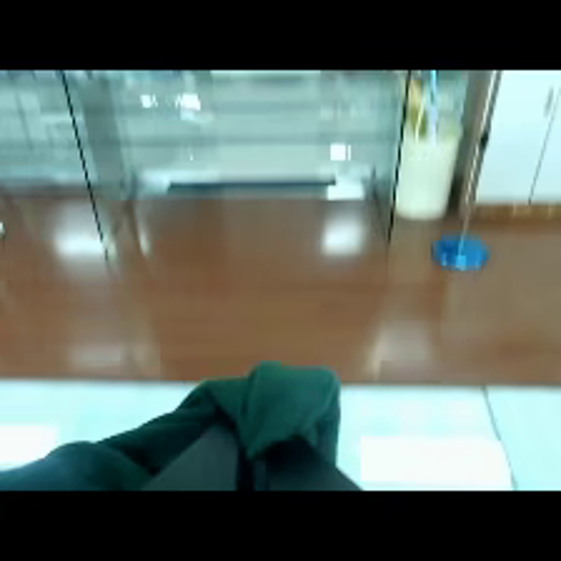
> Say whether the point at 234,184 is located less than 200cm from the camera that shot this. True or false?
true
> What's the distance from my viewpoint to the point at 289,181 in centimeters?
144cm
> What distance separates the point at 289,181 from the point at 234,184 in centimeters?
14cm
